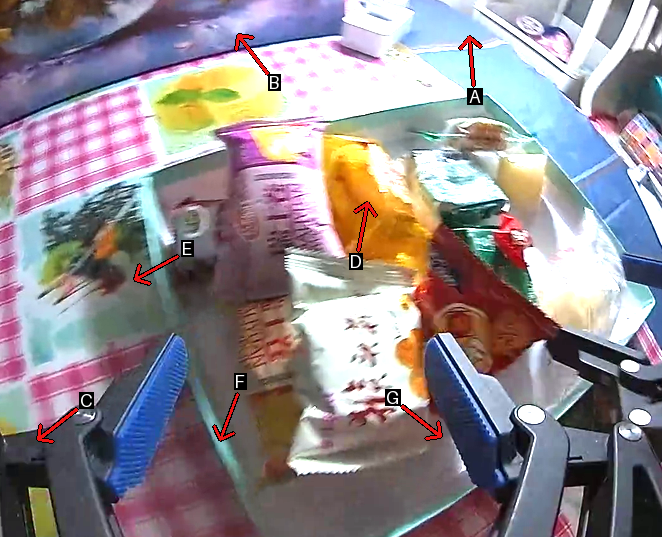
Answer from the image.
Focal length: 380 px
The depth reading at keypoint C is 6.1 cm.
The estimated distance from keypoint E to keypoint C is 15.8 cm.
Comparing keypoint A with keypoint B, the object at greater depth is keypoint A.
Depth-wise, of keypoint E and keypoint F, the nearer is keypoint F.
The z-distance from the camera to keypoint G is 18.5 cm.
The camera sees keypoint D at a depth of 19.8 cm.
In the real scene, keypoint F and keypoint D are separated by 13.6 cm, point to point.
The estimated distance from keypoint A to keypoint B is 30.9 cm.
